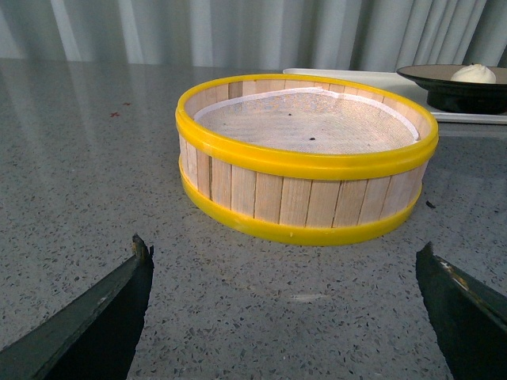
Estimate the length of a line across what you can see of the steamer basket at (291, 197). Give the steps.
Real size ~ 17.9 cm
Edge pixels: (180, 145), (423, 174)
Apparent size = sqrt((423 - 180)**2 + (174 - 145)**2) = 245 px
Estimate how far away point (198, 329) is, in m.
0.159
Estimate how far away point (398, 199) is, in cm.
21.9
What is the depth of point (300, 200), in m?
0.200
